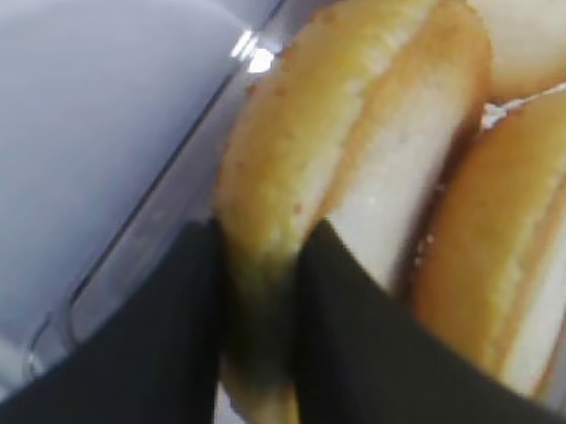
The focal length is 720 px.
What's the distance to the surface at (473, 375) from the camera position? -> Maybe 75 mm.
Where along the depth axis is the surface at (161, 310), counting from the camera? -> Roughly 88 mm from the viewpoint.
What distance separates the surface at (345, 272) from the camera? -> Roughly 99 mm from the viewpoint.
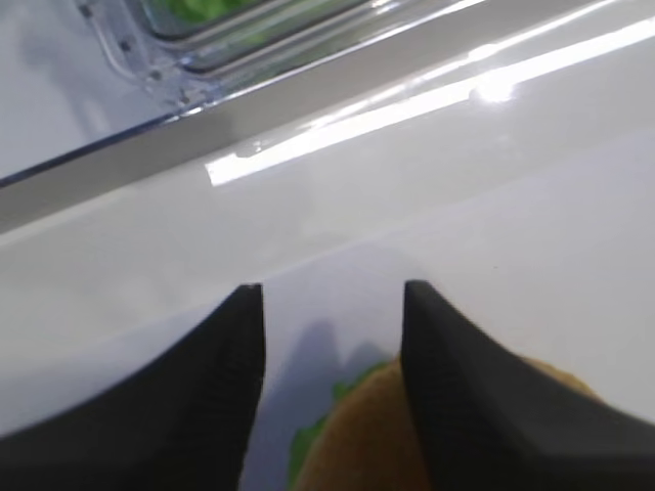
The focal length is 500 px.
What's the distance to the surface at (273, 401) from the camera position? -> Maybe 180 mm.
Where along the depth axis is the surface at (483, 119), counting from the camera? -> Roughly 180 mm from the viewpoint.
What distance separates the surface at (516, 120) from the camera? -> Roughly 180 mm from the viewpoint.
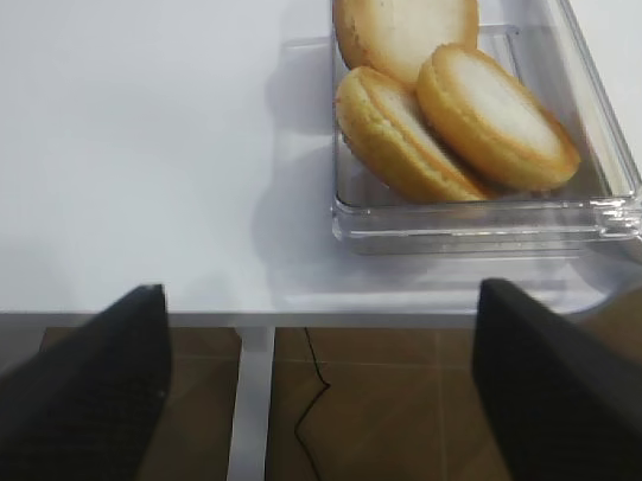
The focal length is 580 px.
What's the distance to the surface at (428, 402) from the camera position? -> Maybe 1137 mm.
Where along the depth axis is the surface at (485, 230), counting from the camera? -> Roughly 267 mm from the viewpoint.
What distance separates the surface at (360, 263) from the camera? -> Roughly 299 mm from the viewpoint.
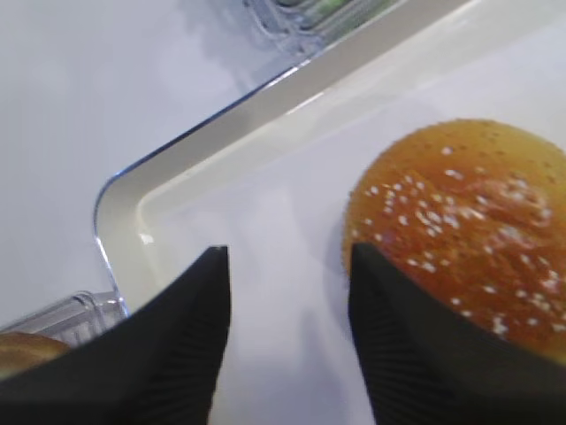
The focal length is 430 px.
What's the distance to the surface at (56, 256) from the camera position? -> Maybe 294 mm.
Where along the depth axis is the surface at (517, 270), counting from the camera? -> Roughly 139 mm from the viewpoint.
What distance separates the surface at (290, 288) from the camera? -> Roughly 240 mm from the viewpoint.
